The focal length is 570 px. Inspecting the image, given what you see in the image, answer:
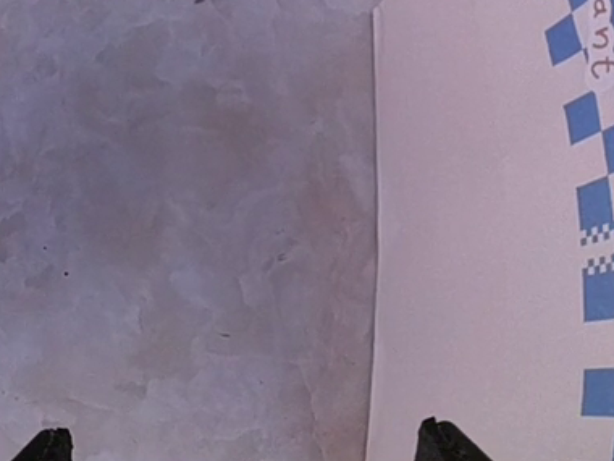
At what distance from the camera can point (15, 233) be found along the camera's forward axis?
0.619 ft

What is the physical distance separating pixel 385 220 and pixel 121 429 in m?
0.13

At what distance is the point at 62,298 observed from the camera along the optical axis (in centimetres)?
19.1

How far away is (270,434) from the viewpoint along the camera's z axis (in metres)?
0.21

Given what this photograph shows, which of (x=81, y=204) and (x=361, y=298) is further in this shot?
(x=361, y=298)

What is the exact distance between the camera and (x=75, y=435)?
18.3cm

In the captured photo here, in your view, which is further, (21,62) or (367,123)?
(367,123)

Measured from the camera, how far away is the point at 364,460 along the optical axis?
0.711 feet

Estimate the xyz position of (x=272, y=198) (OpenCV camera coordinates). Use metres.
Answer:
(-0.014, -0.013, 0.224)

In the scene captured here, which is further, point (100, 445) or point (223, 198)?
point (223, 198)

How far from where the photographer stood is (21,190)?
192mm

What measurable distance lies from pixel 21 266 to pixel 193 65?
10.5 centimetres

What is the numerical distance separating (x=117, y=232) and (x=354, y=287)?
9.5cm

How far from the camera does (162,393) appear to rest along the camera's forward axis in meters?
0.20

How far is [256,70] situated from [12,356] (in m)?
0.15

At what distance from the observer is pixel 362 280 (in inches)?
9.08

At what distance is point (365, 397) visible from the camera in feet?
0.73

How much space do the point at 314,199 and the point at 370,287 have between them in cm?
4.2

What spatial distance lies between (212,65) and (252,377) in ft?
0.41

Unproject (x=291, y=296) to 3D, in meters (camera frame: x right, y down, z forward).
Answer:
(-0.006, 0.025, 0.219)

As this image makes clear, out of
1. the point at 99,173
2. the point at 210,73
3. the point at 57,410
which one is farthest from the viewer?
the point at 210,73

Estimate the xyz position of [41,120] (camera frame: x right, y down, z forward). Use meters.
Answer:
(-0.101, -0.041, 0.199)

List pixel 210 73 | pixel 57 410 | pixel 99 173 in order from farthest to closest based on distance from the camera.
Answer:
pixel 210 73, pixel 99 173, pixel 57 410
